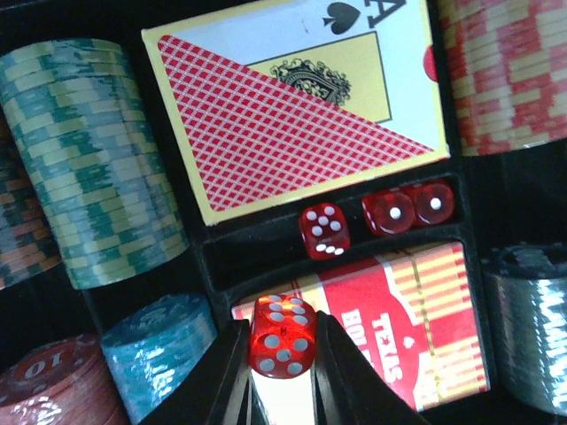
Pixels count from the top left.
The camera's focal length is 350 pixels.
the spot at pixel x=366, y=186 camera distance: 13.0 cm.
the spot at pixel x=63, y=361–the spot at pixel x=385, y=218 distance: 12.8 cm.
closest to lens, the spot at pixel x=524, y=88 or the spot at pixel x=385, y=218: The spot at pixel x=524, y=88.
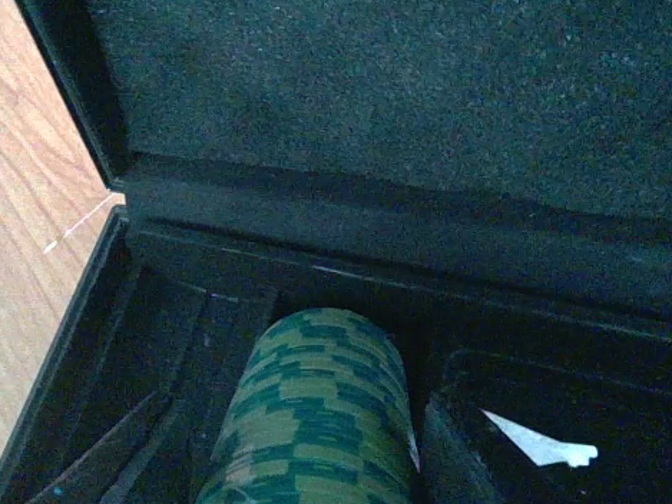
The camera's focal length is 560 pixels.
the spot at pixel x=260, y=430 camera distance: 8.5 cm.
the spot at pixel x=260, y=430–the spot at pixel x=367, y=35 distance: 7.7 cm.
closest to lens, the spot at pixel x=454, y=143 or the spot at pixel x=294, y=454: The spot at pixel x=294, y=454.
